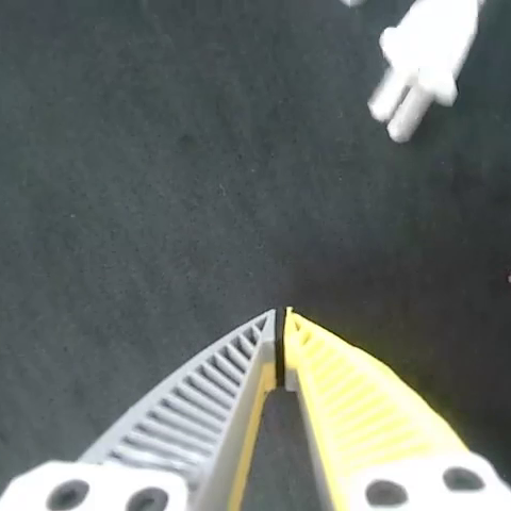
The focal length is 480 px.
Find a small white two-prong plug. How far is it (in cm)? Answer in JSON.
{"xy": [423, 64], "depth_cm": 12.1}
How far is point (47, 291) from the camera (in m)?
0.143
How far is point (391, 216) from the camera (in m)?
0.133
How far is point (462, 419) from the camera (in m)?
0.126
